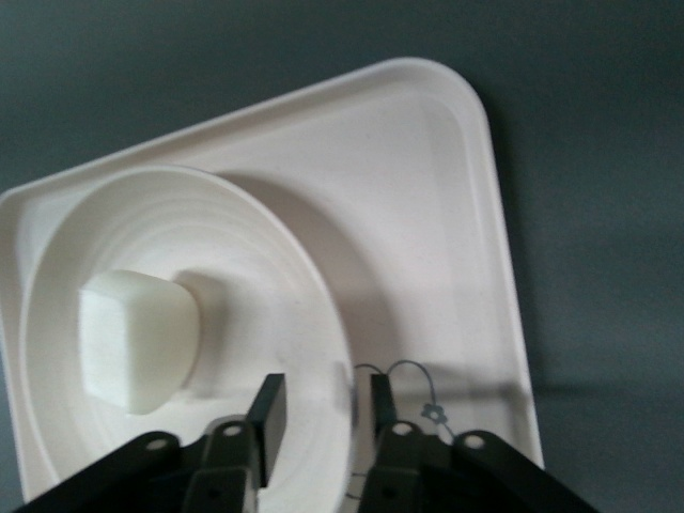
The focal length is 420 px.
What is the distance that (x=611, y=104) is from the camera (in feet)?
0.47

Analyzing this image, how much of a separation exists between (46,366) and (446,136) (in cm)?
24.7

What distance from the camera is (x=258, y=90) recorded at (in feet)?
0.63

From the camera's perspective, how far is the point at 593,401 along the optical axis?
0.485 ft

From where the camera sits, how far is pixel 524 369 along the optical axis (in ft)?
0.50

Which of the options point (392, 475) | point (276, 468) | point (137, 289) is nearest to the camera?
point (392, 475)

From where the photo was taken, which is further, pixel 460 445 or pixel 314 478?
pixel 314 478

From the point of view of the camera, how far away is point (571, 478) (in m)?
0.15

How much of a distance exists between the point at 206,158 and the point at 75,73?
0.345ft

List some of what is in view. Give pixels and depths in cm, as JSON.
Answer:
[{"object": "plate", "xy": [213, 204], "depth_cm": 19.1}, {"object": "tray", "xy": [428, 213], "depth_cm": 16.3}, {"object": "bun", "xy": [138, 340], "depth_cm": 16.6}]

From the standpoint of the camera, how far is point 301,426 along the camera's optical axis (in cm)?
18.8

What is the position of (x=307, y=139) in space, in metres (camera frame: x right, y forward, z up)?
(-0.017, 0.183, 0.052)

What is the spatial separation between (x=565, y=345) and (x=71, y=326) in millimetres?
252

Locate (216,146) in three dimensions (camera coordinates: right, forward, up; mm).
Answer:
(-62, 200, 54)

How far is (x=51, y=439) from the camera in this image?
231mm

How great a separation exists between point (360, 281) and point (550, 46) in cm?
11.3

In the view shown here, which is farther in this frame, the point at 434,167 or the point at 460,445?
the point at 434,167

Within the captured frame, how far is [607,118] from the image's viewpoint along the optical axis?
14.2 centimetres
